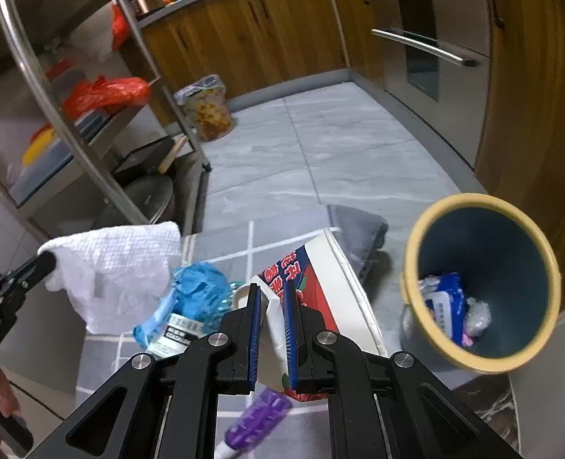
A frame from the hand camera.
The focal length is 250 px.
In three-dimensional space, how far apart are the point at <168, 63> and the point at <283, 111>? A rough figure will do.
about 73 cm
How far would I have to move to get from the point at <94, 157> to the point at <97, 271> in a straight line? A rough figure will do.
about 32 cm
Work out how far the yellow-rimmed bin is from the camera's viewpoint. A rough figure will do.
about 37 cm
